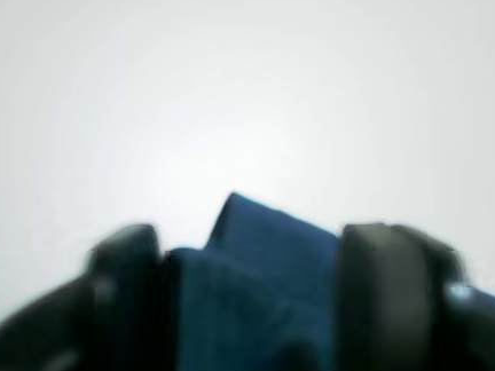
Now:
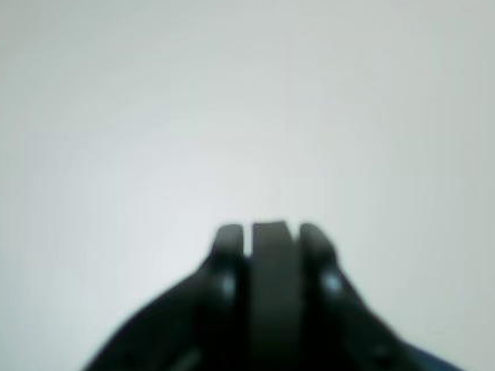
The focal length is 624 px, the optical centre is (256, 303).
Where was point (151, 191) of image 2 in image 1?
[224, 51]
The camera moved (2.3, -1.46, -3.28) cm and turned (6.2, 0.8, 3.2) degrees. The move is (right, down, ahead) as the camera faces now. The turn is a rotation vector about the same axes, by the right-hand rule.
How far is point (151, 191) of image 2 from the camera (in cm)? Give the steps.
Same point in image 1: (224, 51)
Lens distortion: small
Corrected for the turn = (224, 51) rotated by (-6.2, -0.8, -3.2) degrees = (205, 129)
Disparity in y = 129 − 191 = -62 px
Pixels from centre = 129 − 303 = -174 px
Depth = (focal length × move down − pixels from centre × move ahead) / disparity = (624 × (-1.46) − (-174) × (-3.28)) / (-62) = (-911.04 − 570.72) / (-62) = -1481.76 / (-62) = 23.9 cm
